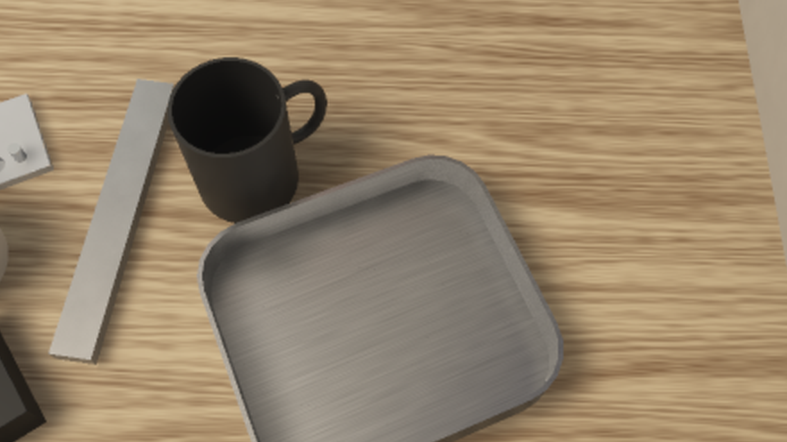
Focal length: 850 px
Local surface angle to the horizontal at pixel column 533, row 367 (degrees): 0
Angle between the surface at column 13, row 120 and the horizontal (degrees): 0
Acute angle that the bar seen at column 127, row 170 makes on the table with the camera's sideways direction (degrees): 82
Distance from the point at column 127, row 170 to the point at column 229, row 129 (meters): 0.090
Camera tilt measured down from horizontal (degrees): 66
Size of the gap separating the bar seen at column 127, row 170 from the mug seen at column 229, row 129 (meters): 0.038
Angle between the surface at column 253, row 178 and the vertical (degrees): 0
